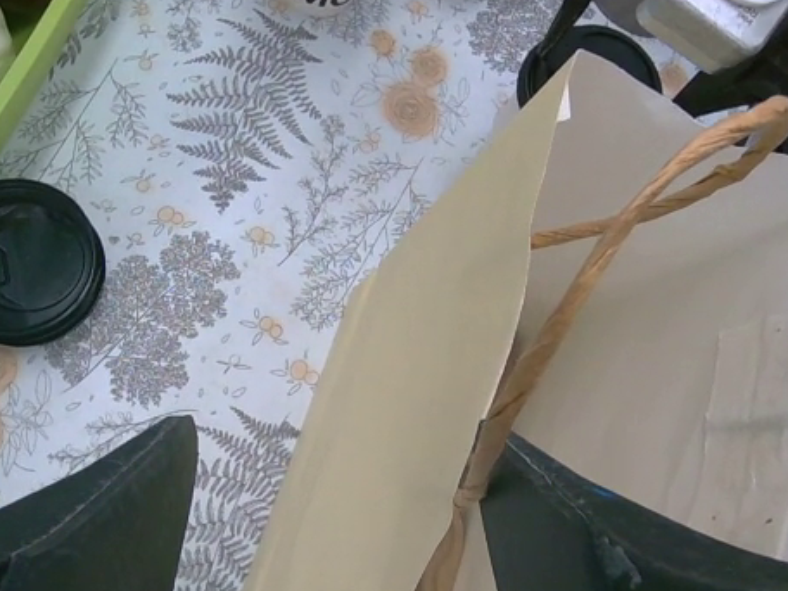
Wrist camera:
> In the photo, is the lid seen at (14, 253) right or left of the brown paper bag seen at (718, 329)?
left
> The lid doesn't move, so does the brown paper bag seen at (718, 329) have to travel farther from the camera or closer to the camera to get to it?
farther
